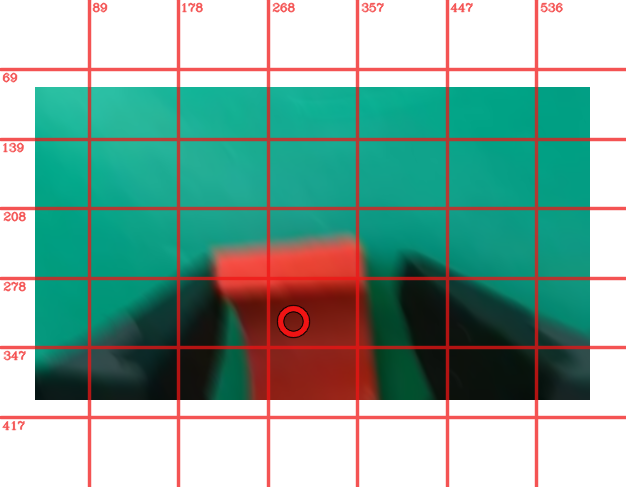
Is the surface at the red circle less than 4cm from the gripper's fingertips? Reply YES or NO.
YES
